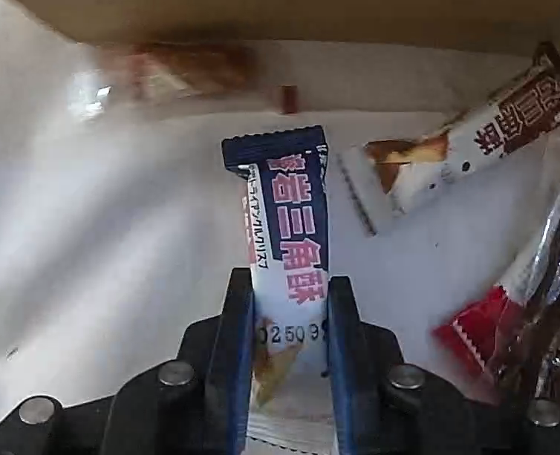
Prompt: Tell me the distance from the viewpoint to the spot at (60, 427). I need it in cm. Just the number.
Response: 7.0

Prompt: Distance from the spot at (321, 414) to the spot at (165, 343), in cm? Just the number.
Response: 5.1

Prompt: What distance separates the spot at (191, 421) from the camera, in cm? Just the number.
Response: 7.5

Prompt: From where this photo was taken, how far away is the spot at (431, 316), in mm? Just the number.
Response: 141

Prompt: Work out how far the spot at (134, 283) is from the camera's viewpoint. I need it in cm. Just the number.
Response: 13.5

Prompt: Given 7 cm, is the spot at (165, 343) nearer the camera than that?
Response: no

